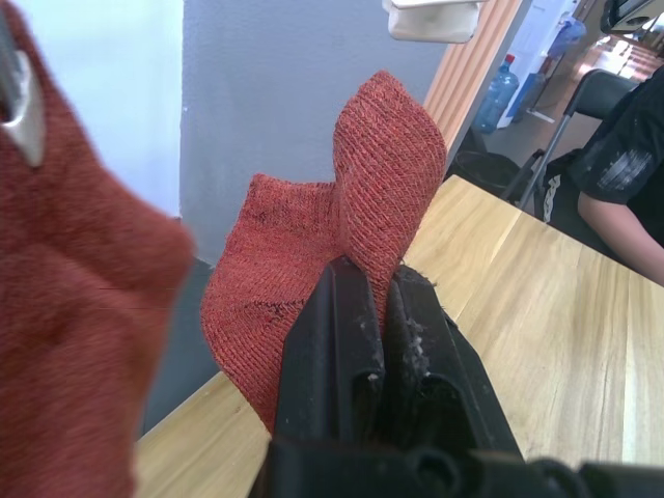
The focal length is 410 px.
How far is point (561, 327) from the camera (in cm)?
34.9
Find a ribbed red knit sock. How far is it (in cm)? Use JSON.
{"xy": [294, 227], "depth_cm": 12.1}
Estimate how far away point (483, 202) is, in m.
0.475
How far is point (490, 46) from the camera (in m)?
0.344
